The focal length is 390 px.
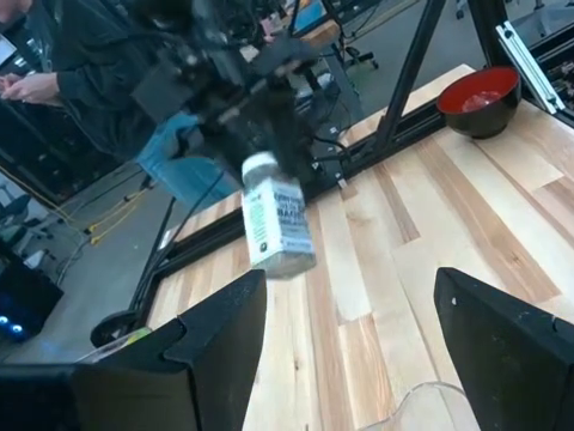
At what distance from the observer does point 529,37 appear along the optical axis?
225.6 centimetres

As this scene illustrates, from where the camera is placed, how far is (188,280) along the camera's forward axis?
0.748 m

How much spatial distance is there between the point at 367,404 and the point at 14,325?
3.859 m

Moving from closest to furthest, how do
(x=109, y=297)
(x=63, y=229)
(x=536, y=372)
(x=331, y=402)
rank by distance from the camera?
1. (x=536, y=372)
2. (x=331, y=402)
3. (x=109, y=297)
4. (x=63, y=229)

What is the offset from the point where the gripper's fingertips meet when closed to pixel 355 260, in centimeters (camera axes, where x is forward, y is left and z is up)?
(41.6, -7.5, -4.1)

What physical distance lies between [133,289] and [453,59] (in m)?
2.944

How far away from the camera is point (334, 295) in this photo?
500mm

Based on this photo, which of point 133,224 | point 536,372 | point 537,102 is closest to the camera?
point 536,372

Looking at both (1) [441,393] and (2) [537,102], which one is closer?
(1) [441,393]

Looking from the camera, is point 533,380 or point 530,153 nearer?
point 533,380

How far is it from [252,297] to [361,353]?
0.361 m

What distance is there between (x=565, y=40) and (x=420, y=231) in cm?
42.4

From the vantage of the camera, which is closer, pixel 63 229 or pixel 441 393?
pixel 441 393

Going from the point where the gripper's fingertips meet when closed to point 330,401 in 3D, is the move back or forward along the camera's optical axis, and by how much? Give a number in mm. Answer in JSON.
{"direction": "forward", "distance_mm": 284}

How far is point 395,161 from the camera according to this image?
0.647m

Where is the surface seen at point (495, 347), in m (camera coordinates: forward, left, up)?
(0.074, -0.042, -0.027)

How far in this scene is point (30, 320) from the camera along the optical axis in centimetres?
345.4

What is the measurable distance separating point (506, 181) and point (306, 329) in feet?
1.035

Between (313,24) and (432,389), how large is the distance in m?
1.912

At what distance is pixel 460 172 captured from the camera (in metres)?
0.530

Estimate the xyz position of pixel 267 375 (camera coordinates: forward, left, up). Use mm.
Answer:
(467, 23, -192)

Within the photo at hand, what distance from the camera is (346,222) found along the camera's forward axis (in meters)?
0.602

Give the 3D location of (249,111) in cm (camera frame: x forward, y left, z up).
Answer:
(33.2, 3.1, 8.7)

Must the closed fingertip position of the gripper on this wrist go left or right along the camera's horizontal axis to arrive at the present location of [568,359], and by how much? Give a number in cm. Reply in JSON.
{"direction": "right", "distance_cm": 2.3}

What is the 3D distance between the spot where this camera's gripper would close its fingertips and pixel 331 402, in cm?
33.1

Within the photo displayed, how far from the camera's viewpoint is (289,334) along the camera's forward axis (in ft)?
1.622

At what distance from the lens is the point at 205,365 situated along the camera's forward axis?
0.207ft
